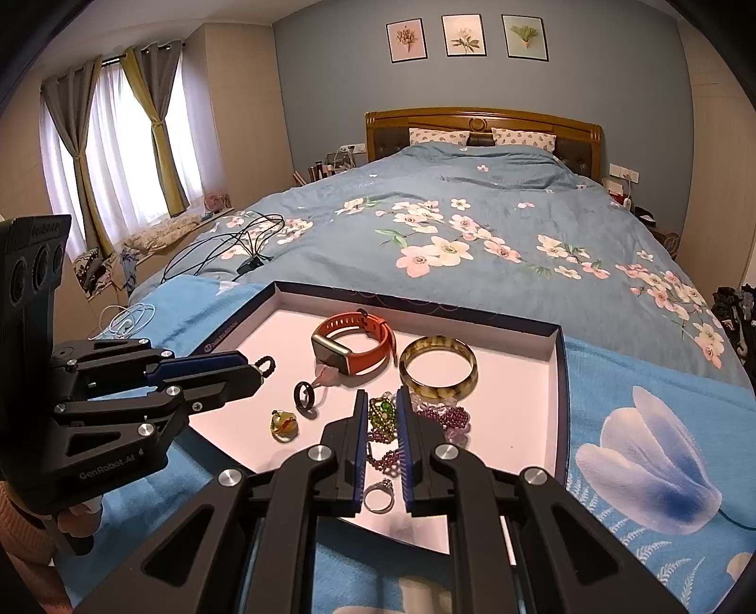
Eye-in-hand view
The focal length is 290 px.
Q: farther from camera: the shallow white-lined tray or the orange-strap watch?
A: the orange-strap watch
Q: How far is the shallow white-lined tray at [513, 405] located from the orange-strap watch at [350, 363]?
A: roughly 128mm
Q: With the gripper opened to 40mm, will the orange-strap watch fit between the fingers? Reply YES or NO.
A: NO
